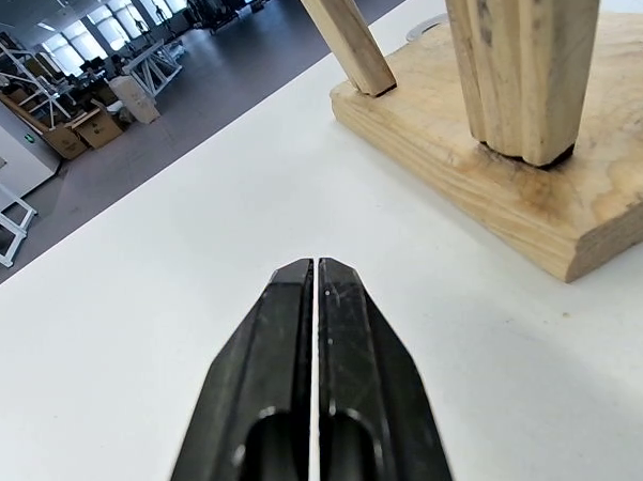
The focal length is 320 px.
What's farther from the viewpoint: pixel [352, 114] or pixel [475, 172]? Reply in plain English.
It's pixel [352, 114].

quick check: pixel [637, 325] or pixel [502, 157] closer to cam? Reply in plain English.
That's pixel [637, 325].

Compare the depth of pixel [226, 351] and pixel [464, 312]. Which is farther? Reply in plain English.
The farther one is pixel [464, 312].

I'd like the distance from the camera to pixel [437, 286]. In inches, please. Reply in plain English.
Around 6.0in.

